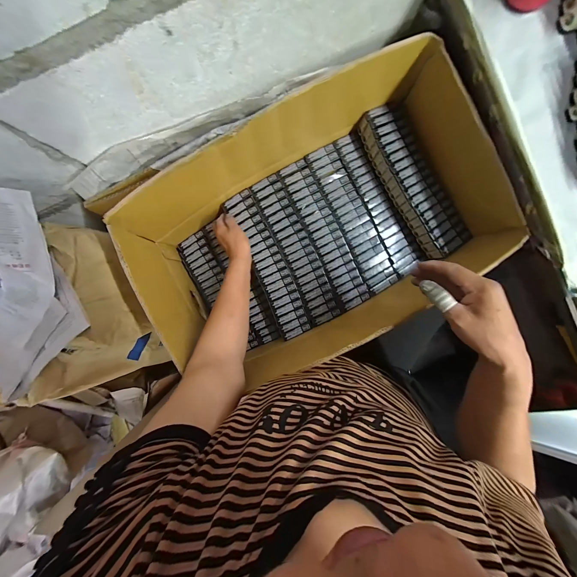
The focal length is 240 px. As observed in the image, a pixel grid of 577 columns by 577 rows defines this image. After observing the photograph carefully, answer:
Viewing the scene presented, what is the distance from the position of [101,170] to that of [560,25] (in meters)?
0.72

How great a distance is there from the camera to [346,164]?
0.55 metres

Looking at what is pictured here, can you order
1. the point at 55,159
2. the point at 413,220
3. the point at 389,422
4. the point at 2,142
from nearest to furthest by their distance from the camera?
the point at 389,422
the point at 2,142
the point at 55,159
the point at 413,220

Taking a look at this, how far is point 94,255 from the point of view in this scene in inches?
18.95

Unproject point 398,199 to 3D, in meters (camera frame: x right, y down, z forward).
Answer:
(0.237, -0.192, 0.526)

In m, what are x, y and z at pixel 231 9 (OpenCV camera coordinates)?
(-0.066, -0.323, 0.281)

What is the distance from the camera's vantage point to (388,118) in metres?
0.48

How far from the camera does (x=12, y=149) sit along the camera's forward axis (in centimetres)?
33.8

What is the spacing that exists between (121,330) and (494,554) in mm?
568

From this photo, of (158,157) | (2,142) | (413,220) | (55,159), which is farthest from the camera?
(413,220)

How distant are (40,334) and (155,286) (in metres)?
0.19

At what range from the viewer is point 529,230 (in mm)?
372

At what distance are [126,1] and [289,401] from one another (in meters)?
0.44

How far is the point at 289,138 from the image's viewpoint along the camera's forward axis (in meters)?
0.46

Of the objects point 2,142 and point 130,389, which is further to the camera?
point 130,389

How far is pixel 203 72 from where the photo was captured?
341mm

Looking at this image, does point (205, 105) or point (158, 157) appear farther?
point (158, 157)

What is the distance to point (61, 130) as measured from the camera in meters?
0.35

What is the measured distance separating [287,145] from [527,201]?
408mm

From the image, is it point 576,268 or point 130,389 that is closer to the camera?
point 576,268

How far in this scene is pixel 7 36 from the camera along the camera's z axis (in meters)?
0.23

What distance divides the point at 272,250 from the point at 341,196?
0.20 metres

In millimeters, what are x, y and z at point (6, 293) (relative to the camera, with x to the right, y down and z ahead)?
(-469, 8, 403)
